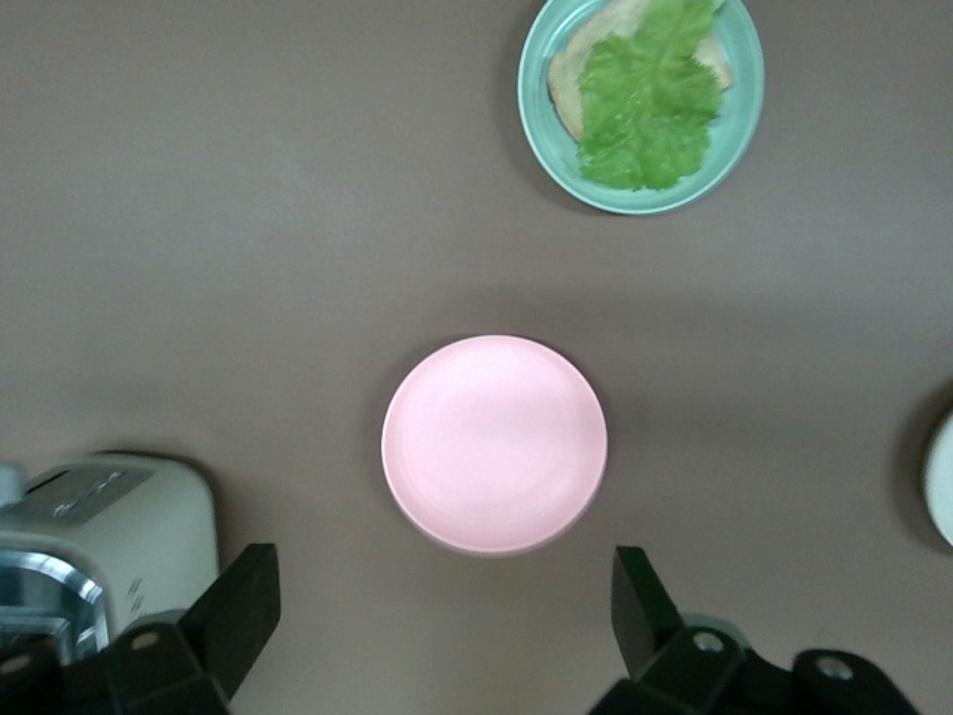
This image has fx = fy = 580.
Suppose you stand behind the camera facing the same way. Which shoulder, left or right, is the toaster closer to?
A. left
B. right
A
Would the toaster be right of centre in a horizontally flipped copy of this image?
A. no
B. yes
B
